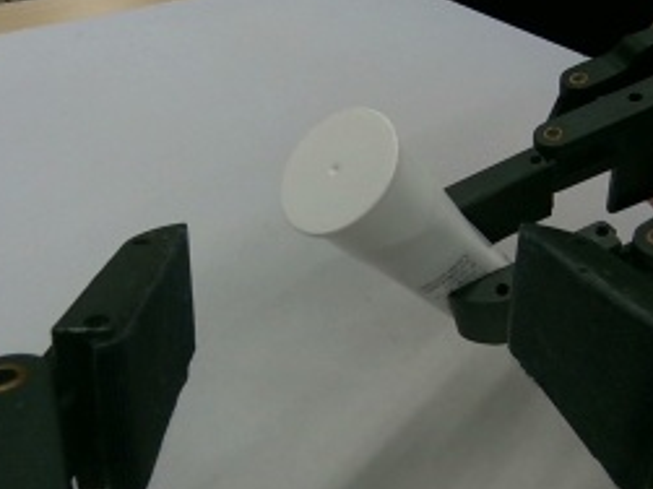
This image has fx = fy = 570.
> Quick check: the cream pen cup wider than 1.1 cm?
yes
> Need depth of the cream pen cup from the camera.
From where the picture was taken, the cream pen cup is about 9.8 cm away.
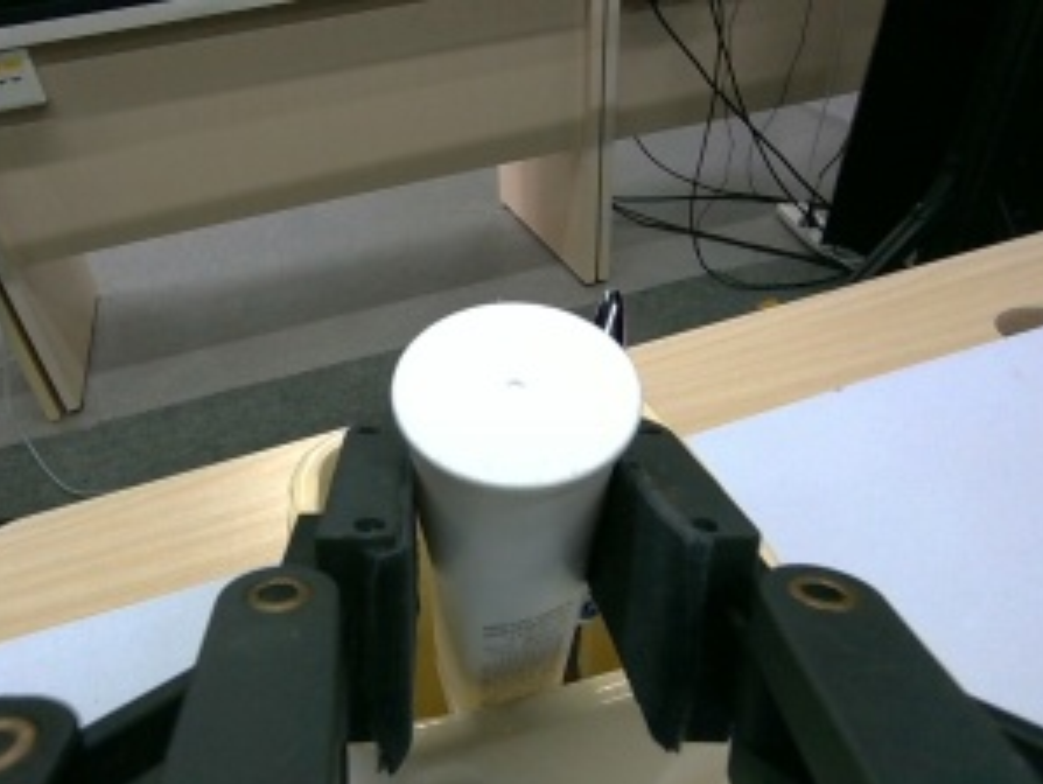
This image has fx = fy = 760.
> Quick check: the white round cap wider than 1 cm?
yes
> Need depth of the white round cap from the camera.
From where the picture was taken, the white round cap is about 8.9 cm away.
